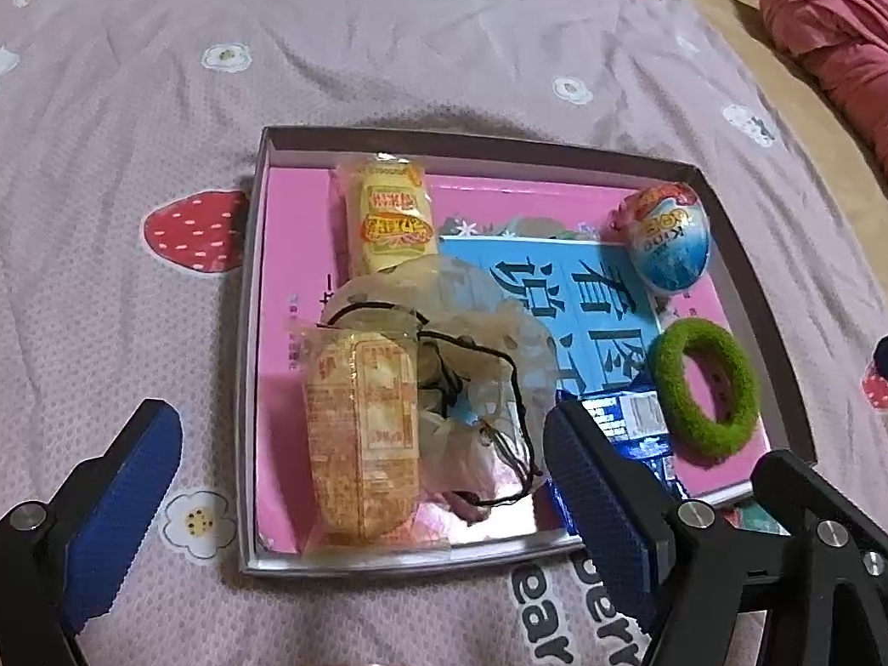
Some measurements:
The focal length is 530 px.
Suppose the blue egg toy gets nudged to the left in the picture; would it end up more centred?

yes

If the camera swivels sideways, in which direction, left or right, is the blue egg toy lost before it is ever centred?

left

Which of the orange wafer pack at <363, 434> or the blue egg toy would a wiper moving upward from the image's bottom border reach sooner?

the orange wafer pack

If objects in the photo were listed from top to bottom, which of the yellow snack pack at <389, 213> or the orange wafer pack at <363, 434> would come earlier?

the yellow snack pack

